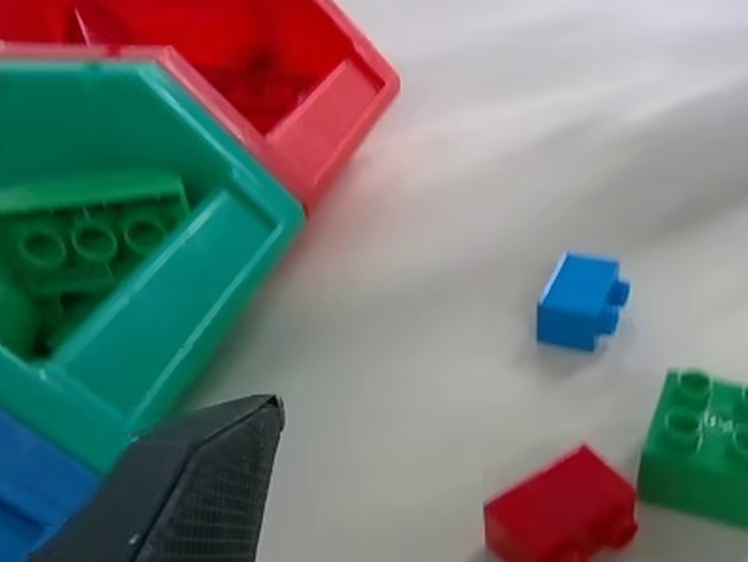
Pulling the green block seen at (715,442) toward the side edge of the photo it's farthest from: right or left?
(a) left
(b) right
a
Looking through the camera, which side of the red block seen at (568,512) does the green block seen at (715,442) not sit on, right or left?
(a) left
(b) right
a
